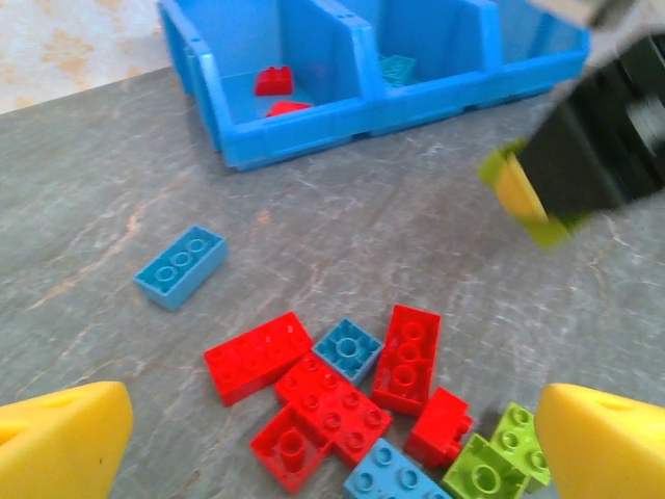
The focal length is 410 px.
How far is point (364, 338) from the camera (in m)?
0.259
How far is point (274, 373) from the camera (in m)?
0.250
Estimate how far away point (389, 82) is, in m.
0.506
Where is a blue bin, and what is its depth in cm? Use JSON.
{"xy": [479, 52], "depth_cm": 43.7}
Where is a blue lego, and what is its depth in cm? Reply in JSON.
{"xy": [169, 280], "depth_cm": 28.6}
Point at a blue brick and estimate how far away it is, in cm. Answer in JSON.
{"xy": [347, 347], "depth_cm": 25.7}
